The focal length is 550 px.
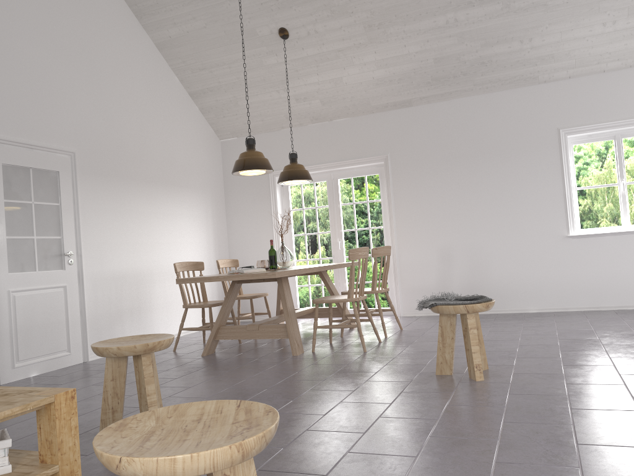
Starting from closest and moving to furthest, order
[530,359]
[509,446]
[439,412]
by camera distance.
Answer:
[509,446] < [439,412] < [530,359]

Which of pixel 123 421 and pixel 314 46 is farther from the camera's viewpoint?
pixel 314 46

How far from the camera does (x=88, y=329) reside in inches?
213

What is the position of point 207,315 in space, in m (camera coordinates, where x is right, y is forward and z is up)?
(-1.47, 7.32, -1.04)

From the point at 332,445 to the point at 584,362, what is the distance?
6.92 feet

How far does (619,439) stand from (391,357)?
7.29 ft

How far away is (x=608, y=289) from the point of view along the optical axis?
241 inches

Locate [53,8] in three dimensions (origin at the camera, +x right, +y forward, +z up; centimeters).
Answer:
(-257, 535, 224)

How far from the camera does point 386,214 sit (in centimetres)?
728

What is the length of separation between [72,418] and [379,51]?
5540mm

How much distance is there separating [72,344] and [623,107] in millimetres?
6270

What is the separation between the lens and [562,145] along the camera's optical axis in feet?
20.7

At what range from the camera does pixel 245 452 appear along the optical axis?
3.85ft

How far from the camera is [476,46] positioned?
6105 millimetres

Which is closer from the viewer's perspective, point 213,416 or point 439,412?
point 213,416

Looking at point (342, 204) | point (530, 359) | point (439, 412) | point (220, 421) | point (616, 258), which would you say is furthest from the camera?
point (342, 204)

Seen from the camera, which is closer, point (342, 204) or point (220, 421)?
point (220, 421)

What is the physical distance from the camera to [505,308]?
6.52 m

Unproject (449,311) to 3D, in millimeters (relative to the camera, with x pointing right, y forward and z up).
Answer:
(836, 3473, -464)

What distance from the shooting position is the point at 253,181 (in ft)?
25.6

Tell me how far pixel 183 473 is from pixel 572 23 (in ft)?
20.0

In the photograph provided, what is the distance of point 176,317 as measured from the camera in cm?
672

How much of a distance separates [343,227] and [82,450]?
5202 millimetres
